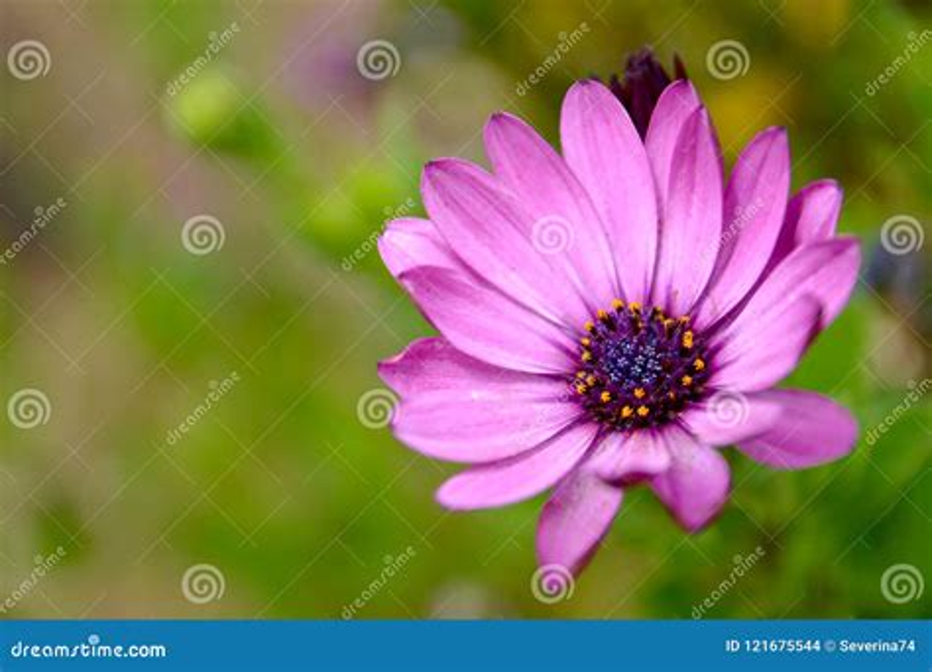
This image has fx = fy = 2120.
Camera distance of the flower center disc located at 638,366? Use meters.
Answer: 0.224 meters.
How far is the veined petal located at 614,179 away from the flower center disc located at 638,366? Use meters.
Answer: 0.021 meters.
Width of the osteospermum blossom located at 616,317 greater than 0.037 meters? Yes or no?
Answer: Yes.
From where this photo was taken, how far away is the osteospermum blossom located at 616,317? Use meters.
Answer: 0.227 meters.
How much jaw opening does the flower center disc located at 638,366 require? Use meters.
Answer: 0.014 meters.
